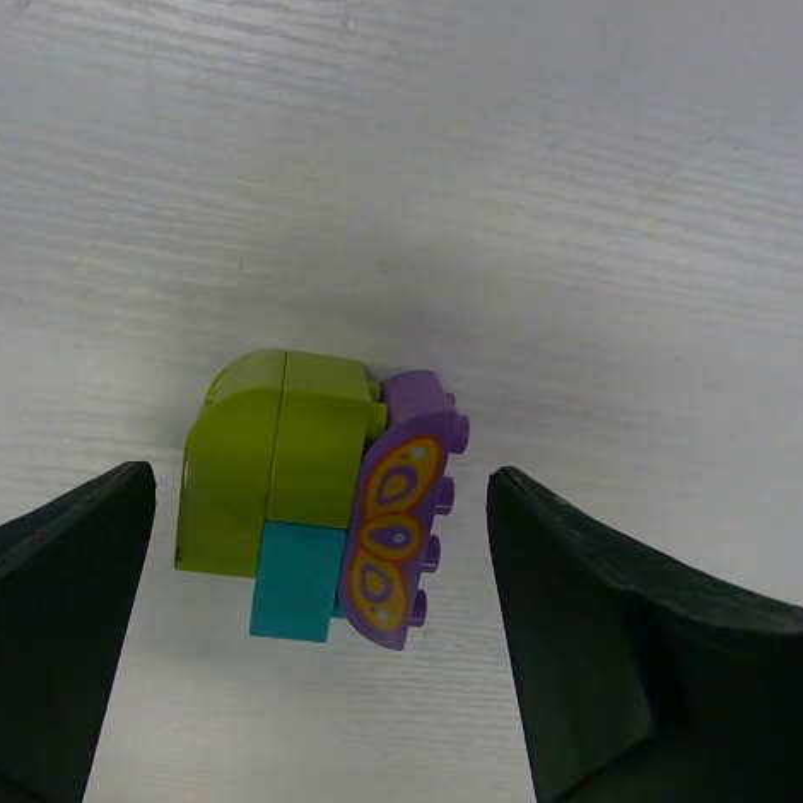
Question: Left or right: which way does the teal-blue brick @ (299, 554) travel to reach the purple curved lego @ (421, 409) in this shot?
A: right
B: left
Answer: A

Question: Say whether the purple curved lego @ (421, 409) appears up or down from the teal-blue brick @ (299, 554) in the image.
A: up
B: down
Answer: A

